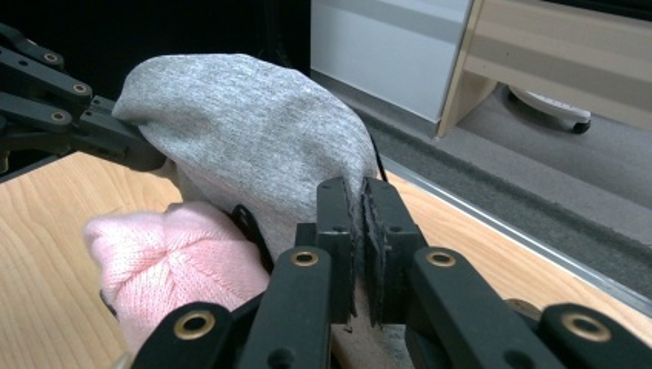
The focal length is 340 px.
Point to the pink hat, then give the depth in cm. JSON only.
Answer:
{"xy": [176, 254], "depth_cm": 12.1}

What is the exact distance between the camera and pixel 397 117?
60.14 inches

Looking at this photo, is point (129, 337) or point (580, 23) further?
point (580, 23)

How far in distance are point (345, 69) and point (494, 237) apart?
1.38 meters

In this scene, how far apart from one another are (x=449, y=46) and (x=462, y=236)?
1.06 metres

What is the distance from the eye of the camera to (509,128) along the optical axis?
1.51 metres

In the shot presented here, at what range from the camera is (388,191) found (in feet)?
0.33

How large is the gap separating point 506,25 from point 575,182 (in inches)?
25.52

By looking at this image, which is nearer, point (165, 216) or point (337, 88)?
point (165, 216)

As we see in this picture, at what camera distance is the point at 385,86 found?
1497 millimetres

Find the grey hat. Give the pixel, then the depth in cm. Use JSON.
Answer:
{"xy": [245, 131], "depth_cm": 12.8}

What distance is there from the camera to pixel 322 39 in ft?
5.21

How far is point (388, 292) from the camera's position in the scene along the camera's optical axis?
0.260ft

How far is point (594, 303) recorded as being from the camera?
12.11 inches

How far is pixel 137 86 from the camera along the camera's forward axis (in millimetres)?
158

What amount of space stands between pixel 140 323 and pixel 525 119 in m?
1.79

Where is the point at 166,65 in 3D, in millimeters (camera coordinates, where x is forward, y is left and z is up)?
(153, 73, 55)

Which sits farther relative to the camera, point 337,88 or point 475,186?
point 337,88

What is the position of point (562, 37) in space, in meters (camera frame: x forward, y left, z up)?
(0.997, -0.712, 0.441)
